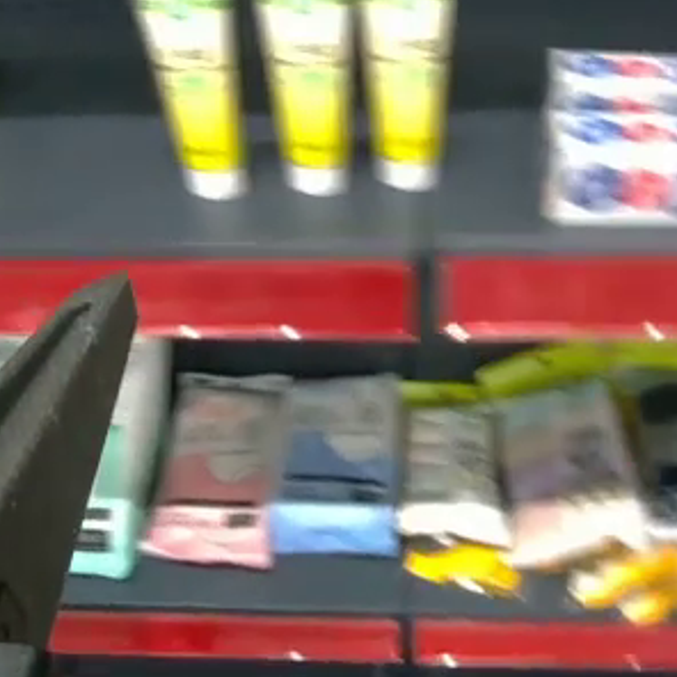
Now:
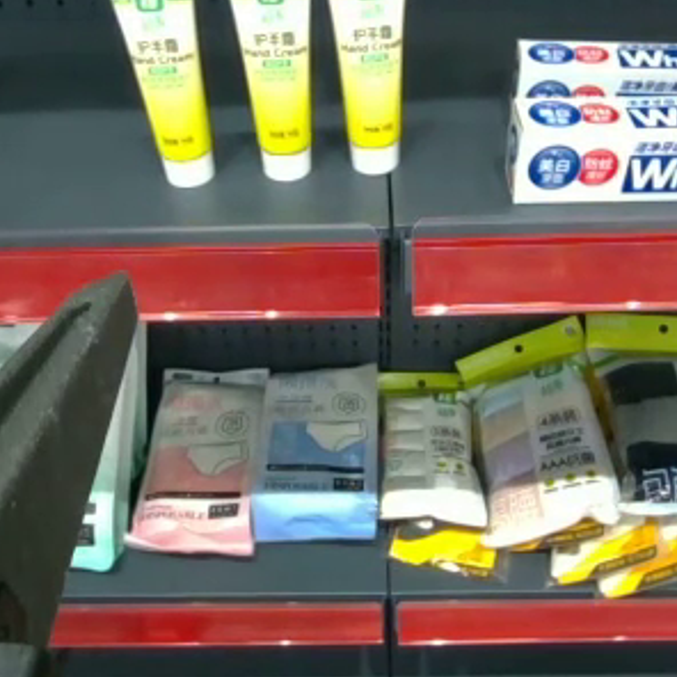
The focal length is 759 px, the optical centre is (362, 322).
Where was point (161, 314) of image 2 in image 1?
[178, 326]
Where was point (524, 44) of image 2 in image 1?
[569, 57]
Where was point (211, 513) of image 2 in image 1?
[228, 522]
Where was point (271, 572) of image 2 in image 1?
[288, 585]
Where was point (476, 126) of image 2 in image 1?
[514, 142]
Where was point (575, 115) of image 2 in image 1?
[619, 133]
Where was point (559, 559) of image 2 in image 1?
[583, 581]
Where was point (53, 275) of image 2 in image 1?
[74, 289]
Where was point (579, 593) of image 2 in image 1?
[602, 616]
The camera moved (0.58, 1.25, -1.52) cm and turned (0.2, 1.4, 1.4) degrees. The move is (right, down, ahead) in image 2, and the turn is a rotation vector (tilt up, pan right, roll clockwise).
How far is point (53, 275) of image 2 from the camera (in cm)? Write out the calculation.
Same point in image 1: (74, 289)
Lens distortion: small
With the camera's turn undone = (74, 289) rotated by (-0.2, -1.4, -1.4) degrees = (52, 299)
Parallax in y = 299 − 275 = 24 px
Pixels from centre = 299 − 322 = -23 px
Depth = (focal length × move down − pixels from centre × move ahead) / parallax = (759 × 1.25 − (-23) × (-1.52)) / 24 = (948.75 − 34.96) / 24 = 913.79 / 24 = 38.1 cm
